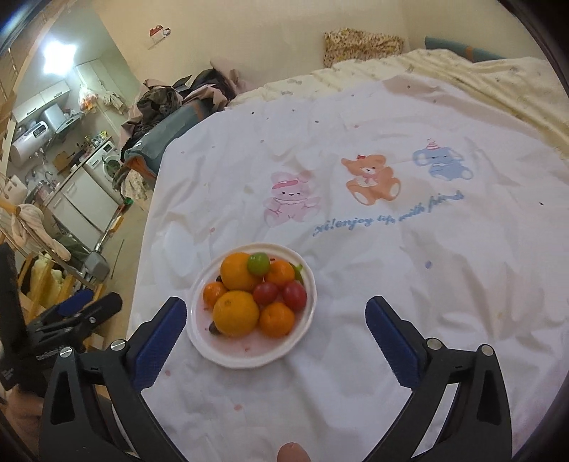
Query: Can the hand, opened 2 cm, get around the green fruit at pixel (259,262)?
A. No
B. Yes
Result: A. No
Query: what depth is the red fruit at pixel (293,292) at
A. 43.3 cm
B. 26.8 cm
C. 16.6 cm
Result: B. 26.8 cm
Query: What would you say the width of the red fruit at pixel (293,292) is?
A. 3.7 cm
B. 1.7 cm
Result: A. 3.7 cm
Query: How far is the bowl at pixel (253,350) away from the cloth at pixel (461,238)?
A. 31.9 cm
B. 65.4 cm
C. 133.8 cm
Result: A. 31.9 cm
Query: Can you tell how far the bowl at pixel (253,350) is from the camera?
A. 53.7 cm
B. 25.8 cm
Result: B. 25.8 cm
